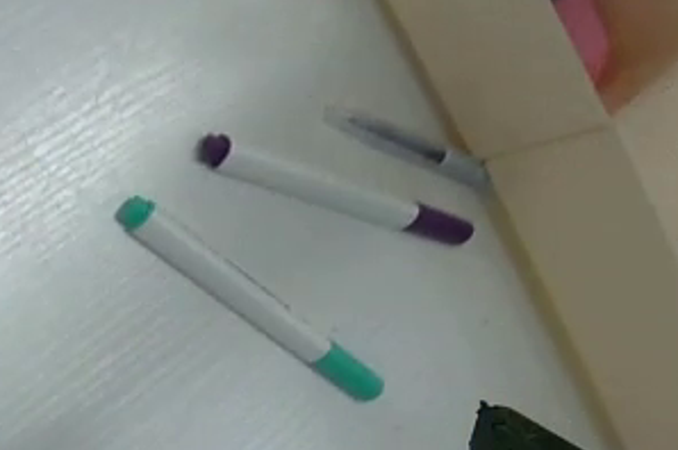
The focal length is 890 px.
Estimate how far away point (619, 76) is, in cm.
36.2
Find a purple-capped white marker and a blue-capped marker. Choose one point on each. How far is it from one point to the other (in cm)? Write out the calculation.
Purple-capped white marker: pixel (246, 164), depth: about 32.7 cm
Blue-capped marker: pixel (171, 239), depth: about 31.5 cm
Difference across the image: about 3.9 cm
Depth difference = 32.7 - 31.5 = 1.2 cm
Total distance = sqrt(difference across the image^2 + depth difference^2) = sqrt(3.9^2 + 1.2^2) = 4.1 cm
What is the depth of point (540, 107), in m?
0.33
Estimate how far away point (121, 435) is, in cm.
30.8
